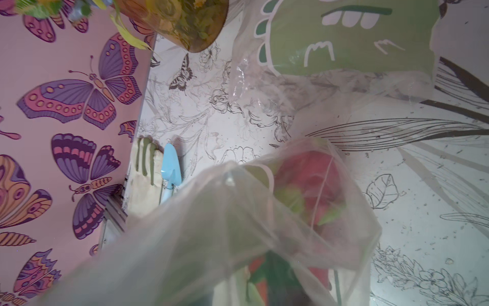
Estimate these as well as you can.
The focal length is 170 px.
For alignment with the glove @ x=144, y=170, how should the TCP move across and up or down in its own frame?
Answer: It's 25.1 cm to the left and 15.4 cm down in the gripper's frame.
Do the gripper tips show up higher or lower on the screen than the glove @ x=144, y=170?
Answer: The gripper tips are lower in the image.
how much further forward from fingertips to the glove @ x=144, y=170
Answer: Approximately 31.1 cm.
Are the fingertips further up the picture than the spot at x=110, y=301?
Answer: Yes.
